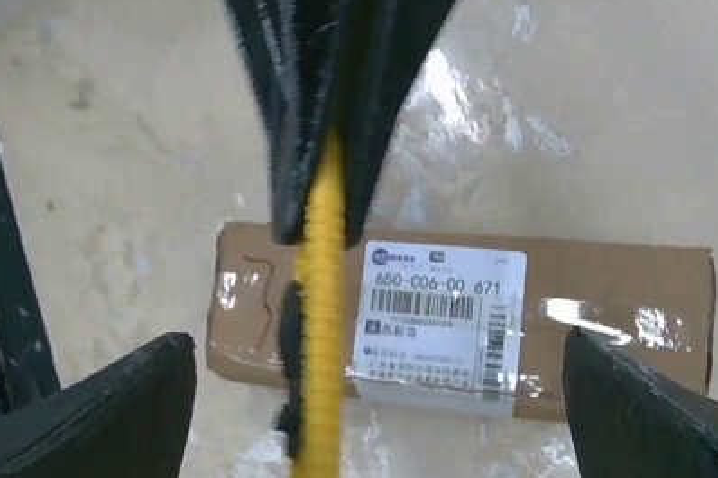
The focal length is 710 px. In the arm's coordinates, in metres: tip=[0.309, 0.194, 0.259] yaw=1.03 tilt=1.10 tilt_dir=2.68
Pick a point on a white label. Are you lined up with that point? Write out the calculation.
White label: at (444, 316)
Where the gripper would land, going straight down: (435, 385)
Error right in the picture ≈ 0.005 m
Error up in the picture ≈ 0.031 m
Picture right, in the arm's axes = (cos(yaw), sin(yaw)) = (cos(1.03), sin(1.03)) = (0.515, 0.857)
Picture up, in the arm's axes = (-sin(yaw), cos(yaw)) = (-0.857, 0.515)
Move = error right × picture right + error up × picture up = 0.005 × (0.515, 0.857) + 0.031 × (-0.857, 0.515) = (-0.024, 0.020) m
Goal = tip + move = (0.309, 0.194) + (-0.024, 0.020) = (0.285, 0.214) m
Distance to move = √((-0.024)² + 0.020²) = 0.031 m
Lined up (within 0.02 m)? 0.031 ≥ 0.02, so no
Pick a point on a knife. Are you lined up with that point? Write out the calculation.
Knife: at (309, 432)
Where the gripper would land, going straight down: (435, 385)
Error right in the picture ≈ -0.015 m
Error up in the picture ≈ -0.018 m
Picture right, in the arm's axes = (cos(yaw), sin(yaw)) = (cos(1.03), sin(1.03)) = (0.515, 0.857)
Picture up, in the arm's axes = (-sin(yaw), cos(yaw)) = (-0.857, 0.515)
Move = error right × picture right + error up × picture up = -0.015 × (0.515, 0.857) + (-0.018) × (-0.857, 0.515) = (0.008, -0.022) m
Goal = tip + move = (0.309, 0.194) + (0.008, -0.022) = (0.317, 0.172) m
Distance to move = √(0.008² + (-0.022)²) = 0.023 m
Lined up (within 0.02 m)? 0.023 ≥ 0.02, so no
